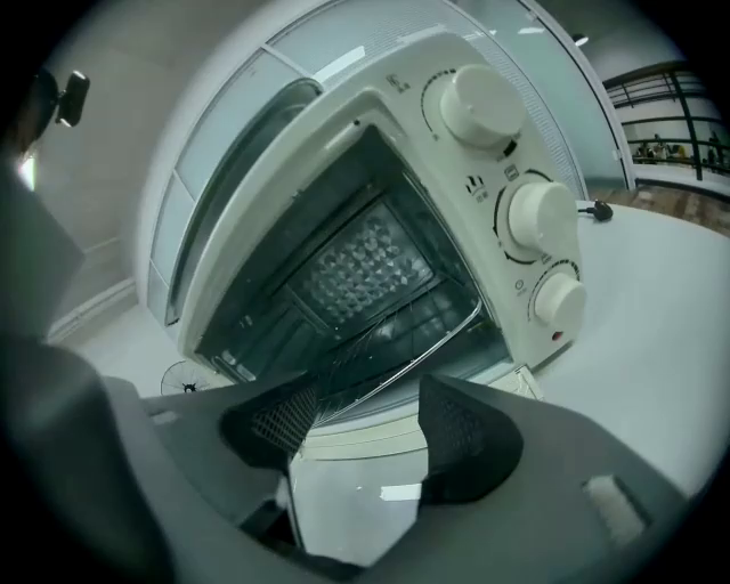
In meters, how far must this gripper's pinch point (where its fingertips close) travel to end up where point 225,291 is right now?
0.125

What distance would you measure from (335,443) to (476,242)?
27.0 centimetres

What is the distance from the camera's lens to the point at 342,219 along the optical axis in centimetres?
27.8

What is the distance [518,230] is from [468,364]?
5.51 inches

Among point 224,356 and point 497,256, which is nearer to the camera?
point 497,256

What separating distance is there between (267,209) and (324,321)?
35.1 cm

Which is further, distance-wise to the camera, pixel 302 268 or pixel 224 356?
pixel 302 268

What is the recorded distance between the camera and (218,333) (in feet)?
0.657

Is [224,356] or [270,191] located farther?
[224,356]

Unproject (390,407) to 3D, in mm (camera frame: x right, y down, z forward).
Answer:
(27, 137, 176)

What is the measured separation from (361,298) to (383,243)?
0.420 ft

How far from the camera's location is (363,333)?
361 mm

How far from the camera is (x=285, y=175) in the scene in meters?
0.073

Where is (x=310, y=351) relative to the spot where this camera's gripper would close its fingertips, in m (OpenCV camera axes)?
(-0.114, 0.080, 0.238)

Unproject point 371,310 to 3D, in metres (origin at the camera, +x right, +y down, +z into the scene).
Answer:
(0.008, 0.048, 0.385)

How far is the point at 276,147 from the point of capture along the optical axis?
0.065 m

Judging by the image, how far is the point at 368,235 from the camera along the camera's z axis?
0.315 metres

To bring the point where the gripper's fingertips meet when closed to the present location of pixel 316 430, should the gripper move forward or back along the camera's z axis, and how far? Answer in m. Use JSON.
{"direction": "forward", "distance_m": 0.109}

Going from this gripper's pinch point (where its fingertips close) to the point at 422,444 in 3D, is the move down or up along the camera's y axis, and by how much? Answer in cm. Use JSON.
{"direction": "down", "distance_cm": 9.4}

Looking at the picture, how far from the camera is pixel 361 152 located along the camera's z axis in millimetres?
82

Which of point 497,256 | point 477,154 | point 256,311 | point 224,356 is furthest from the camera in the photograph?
point 256,311

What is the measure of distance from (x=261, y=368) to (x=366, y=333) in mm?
208

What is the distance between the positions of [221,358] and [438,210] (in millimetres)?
305

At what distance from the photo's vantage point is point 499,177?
0.198ft

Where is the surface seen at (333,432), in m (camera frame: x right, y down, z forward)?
(-0.047, 0.199, 0.196)

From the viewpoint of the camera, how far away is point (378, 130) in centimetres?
6.6

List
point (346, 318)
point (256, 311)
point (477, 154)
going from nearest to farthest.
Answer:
point (477, 154), point (256, 311), point (346, 318)
